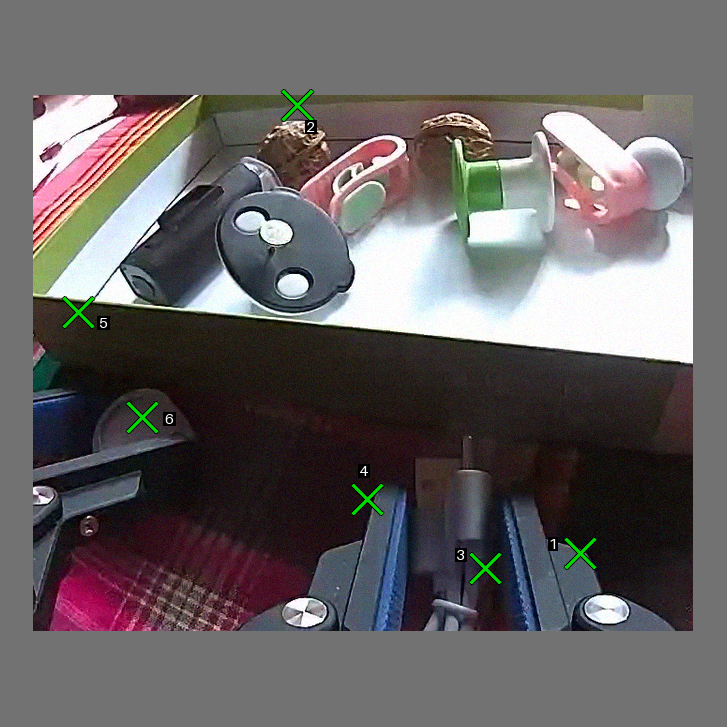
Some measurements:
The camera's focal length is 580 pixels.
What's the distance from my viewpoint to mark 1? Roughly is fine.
Roughly 9cm
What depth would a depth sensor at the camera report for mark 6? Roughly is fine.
Roughly 15cm
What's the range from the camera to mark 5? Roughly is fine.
Roughly 16cm
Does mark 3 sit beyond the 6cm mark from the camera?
Yes
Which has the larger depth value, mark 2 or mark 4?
Mark 2
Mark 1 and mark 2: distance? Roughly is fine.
Roughly 23cm
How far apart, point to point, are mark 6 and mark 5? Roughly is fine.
Roughly 4cm
